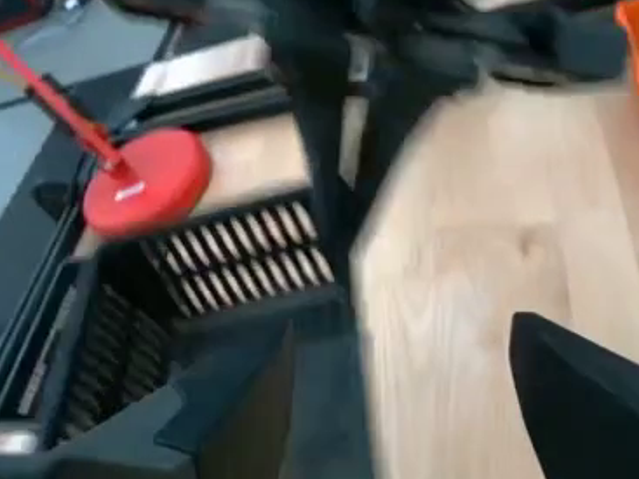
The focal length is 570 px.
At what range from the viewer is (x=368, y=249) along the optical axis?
0.466 metres

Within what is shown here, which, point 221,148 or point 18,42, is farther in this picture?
point 18,42

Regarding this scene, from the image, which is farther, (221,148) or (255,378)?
(221,148)

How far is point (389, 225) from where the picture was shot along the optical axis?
1.551 ft

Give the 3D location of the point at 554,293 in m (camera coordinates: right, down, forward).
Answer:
(0.162, 0.037, 0.378)

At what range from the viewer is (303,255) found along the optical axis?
452 millimetres

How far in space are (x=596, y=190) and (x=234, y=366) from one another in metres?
0.401

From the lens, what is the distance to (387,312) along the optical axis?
1.385 feet

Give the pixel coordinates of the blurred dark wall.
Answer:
(324, 260)

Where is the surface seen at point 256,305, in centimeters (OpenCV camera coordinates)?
(-5.2, 5.5, 47.5)

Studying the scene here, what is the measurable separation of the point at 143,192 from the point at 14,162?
2.264 meters

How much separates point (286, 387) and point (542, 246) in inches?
13.79

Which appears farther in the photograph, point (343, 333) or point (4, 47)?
point (4, 47)

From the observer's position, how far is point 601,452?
72mm

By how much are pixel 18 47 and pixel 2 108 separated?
68.1 cm

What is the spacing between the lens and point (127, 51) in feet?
9.180

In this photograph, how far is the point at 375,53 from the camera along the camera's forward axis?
0.192 metres

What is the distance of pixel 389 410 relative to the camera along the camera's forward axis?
14.81 inches
